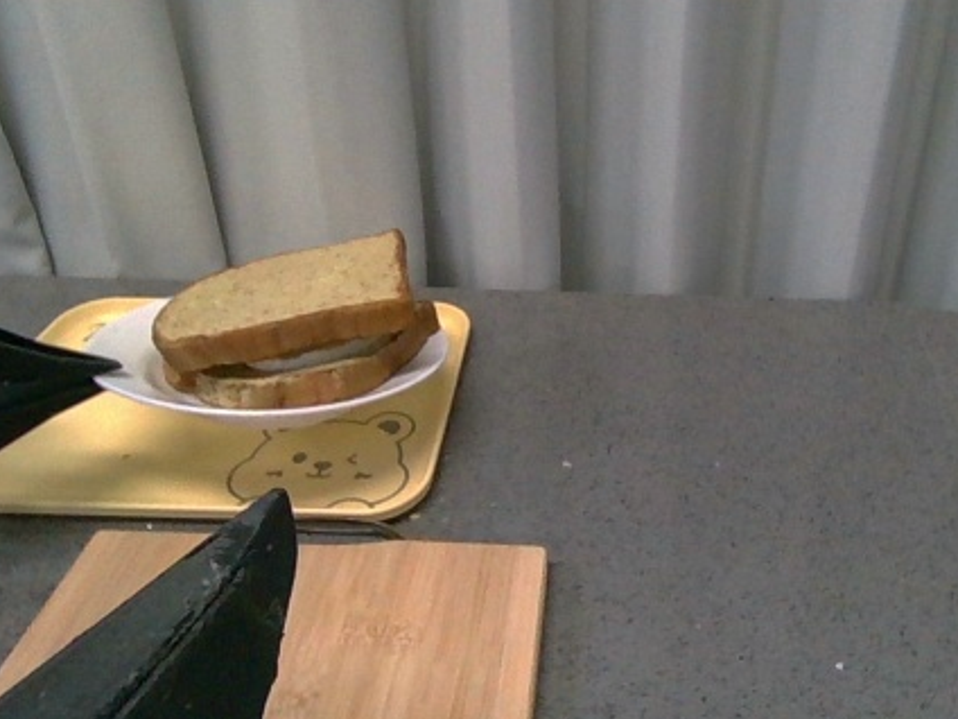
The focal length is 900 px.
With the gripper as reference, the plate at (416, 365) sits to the left.
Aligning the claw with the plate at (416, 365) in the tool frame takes 10.1 centimeters to the left and 22.2 centimeters down.
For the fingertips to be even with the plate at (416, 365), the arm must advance 36.6 centimeters.
